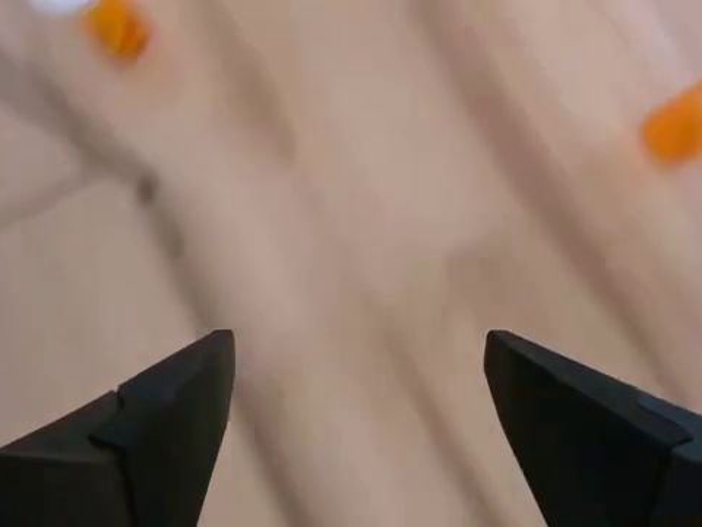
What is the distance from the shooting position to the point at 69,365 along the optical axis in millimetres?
254

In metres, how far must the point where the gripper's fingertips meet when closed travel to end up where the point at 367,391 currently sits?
0.198

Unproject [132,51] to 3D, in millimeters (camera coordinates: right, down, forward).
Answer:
(-150, -145, 315)

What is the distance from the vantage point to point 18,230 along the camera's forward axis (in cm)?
30.2

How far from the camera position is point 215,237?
1.008 feet

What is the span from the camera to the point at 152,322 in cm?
25.8

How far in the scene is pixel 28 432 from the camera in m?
0.250

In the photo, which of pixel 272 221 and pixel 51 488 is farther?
pixel 272 221

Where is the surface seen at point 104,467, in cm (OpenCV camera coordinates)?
(-2.8, 2.4, 5.2)

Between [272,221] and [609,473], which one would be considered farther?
[272,221]

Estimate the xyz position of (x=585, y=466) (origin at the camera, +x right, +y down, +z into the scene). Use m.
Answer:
(0.036, 0.031, 0.075)

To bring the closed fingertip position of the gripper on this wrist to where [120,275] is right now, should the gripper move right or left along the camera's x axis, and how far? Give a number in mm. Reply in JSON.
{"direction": "left", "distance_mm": 134}

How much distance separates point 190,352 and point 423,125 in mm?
266

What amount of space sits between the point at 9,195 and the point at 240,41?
19.1 cm

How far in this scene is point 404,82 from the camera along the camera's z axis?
0.322 metres

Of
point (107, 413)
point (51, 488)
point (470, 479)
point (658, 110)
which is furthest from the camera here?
point (658, 110)

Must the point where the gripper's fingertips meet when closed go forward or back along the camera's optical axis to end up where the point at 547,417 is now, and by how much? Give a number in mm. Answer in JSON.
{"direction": "back", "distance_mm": 25}

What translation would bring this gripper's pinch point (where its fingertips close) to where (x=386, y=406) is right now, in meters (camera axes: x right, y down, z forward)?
(0.018, 0.069, 0.187)

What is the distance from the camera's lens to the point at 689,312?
1.011 feet

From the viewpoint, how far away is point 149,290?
0.260m

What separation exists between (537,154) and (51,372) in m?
0.324

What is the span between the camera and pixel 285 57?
323 mm

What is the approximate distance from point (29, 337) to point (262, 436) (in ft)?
0.484

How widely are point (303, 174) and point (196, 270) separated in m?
0.094

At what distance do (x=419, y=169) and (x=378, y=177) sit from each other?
27 mm

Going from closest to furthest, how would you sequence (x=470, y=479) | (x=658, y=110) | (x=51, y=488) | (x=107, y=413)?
(x=51, y=488)
(x=107, y=413)
(x=470, y=479)
(x=658, y=110)

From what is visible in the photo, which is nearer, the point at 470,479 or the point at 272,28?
the point at 470,479
